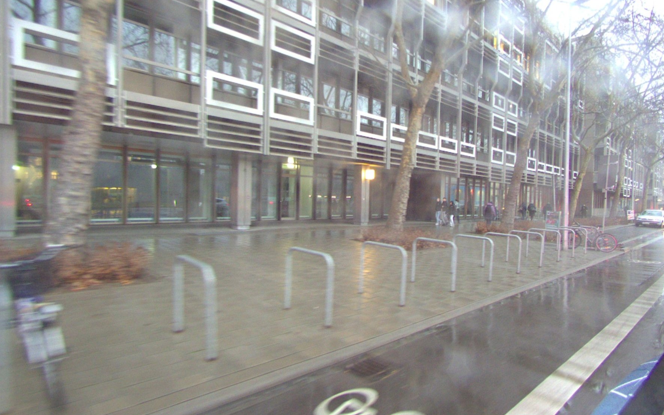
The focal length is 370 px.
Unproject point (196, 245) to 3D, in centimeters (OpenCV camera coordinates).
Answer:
(-371, 100, 1009)

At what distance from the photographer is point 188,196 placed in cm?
1616

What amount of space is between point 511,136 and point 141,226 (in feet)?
100

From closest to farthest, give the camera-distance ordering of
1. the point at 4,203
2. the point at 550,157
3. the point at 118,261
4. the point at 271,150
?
the point at 118,261, the point at 4,203, the point at 271,150, the point at 550,157

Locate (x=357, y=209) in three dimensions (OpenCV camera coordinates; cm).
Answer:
(138, 9, 2033)

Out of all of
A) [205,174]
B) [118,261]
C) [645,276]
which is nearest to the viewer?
[118,261]

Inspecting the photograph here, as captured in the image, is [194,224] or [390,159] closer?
[194,224]

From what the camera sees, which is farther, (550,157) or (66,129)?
(550,157)

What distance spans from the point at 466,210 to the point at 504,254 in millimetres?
17329

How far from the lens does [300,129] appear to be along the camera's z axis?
49.7 feet

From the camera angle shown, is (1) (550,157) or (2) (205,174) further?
(1) (550,157)

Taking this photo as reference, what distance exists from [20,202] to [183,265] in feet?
29.2

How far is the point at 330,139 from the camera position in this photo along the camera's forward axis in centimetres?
1633

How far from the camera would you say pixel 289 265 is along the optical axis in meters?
7.98

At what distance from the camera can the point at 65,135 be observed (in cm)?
645

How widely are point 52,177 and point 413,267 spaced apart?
1142 inches

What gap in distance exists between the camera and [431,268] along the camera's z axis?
8405 mm

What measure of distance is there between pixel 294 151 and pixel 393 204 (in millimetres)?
5280

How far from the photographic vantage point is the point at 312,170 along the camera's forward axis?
21.5 m

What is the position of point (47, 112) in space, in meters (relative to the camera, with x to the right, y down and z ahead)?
(-7.44, -2.39, 9.55)

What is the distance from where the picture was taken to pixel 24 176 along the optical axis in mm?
12411

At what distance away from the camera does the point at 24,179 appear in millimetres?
12431

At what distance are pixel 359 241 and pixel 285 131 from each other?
18.9 feet
